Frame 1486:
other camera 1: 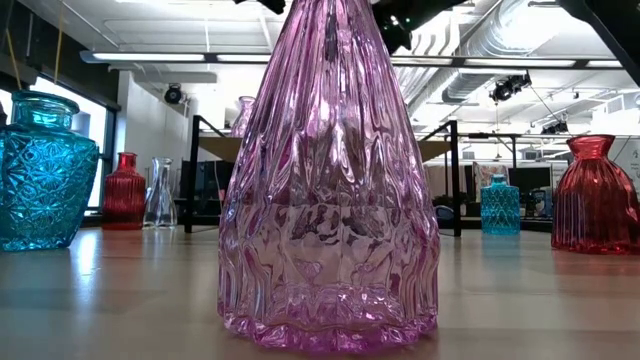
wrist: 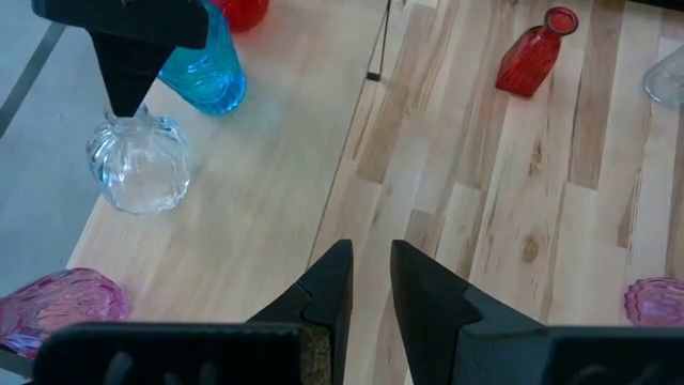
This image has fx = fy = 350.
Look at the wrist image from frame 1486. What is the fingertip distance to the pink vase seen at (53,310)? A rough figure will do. 24 cm
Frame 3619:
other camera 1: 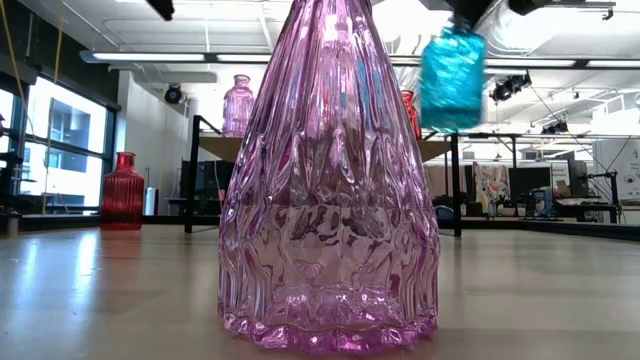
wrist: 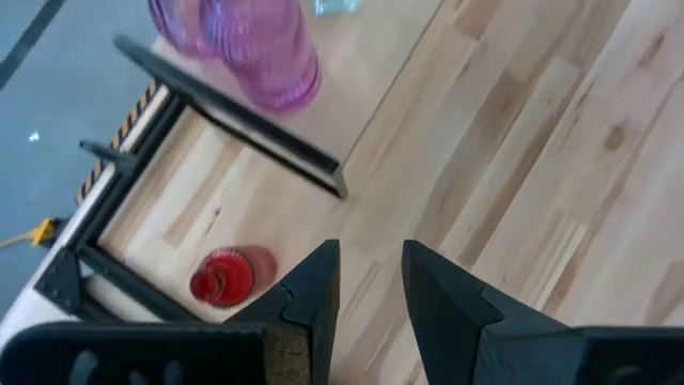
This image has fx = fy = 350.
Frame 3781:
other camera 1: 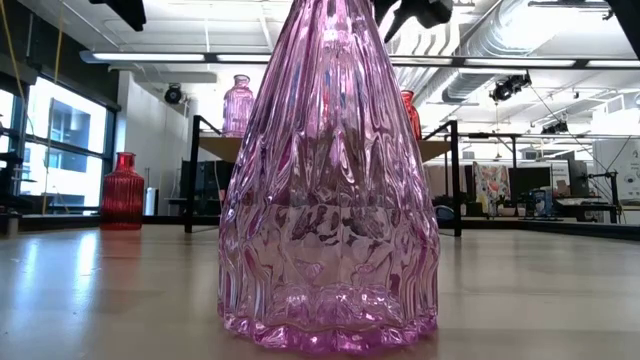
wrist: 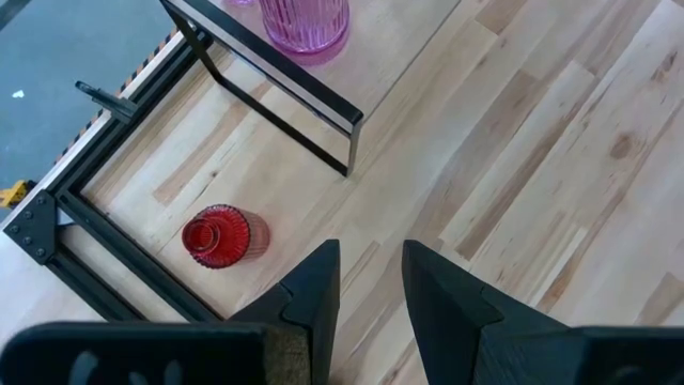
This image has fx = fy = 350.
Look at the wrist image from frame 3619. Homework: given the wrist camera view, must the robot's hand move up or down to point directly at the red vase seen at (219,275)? down
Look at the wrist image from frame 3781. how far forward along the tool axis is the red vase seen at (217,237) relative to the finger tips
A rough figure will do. 16 cm
